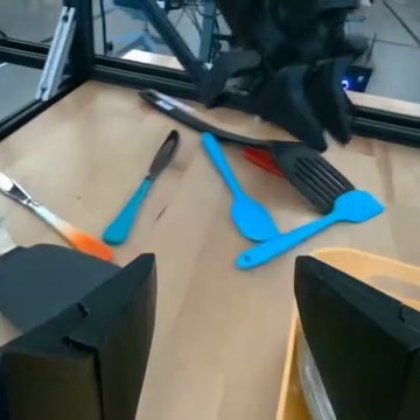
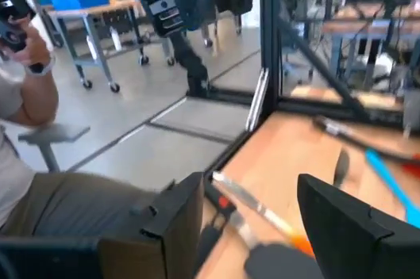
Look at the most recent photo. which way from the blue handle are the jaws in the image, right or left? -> left
